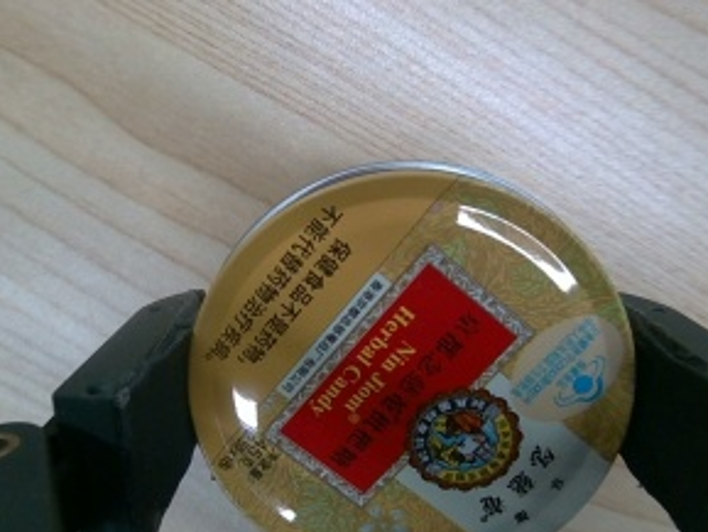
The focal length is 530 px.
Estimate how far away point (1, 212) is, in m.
0.112
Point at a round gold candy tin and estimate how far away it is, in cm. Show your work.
Pixel: (410, 386)
Edge pixels: (233, 256), (590, 494)
Apparent size = sqrt((590 - 233)**2 + (494 - 256)**2) = 429 px
Actual size ~ 6.6 cm
Depth = focal length * actual size / apparent size = 530 * 6.6 / 429 = 8.2 cm
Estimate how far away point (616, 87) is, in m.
0.100
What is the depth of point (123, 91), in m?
0.105
